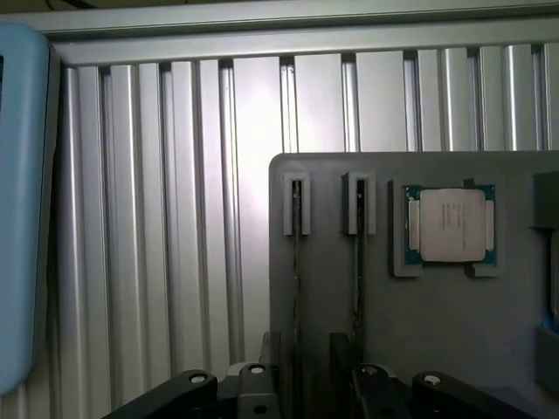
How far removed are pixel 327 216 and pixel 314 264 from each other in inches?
1.20

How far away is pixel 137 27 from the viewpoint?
0.222 m

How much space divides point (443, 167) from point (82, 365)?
0.264 metres

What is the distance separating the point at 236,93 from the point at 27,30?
0.403ft

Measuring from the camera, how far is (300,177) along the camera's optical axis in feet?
0.621

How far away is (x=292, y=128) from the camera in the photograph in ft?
0.730

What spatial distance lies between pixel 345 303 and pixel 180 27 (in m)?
0.206

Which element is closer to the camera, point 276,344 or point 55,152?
point 276,344

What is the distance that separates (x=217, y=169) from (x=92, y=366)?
0.502ft

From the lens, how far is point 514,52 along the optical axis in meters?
0.217

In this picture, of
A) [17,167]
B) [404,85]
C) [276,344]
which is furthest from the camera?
[404,85]

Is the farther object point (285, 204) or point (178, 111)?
point (178, 111)

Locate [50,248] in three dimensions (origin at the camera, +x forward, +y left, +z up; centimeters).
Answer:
(22.4, 15.1, -2.3)

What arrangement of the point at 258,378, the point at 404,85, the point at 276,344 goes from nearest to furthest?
the point at 258,378, the point at 276,344, the point at 404,85

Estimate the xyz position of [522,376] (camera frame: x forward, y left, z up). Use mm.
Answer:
(208, -150, -100)

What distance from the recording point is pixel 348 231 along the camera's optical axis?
0.626 ft

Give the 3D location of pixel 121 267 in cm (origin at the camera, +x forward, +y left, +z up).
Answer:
(22.4, 10.3, -3.5)

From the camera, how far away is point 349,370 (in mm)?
109

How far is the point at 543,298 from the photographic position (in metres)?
0.208

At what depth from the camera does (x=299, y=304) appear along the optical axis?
20.9 cm

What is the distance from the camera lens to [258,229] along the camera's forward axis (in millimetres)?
220

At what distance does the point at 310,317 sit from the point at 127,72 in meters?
0.197

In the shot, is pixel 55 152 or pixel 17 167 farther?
pixel 55 152
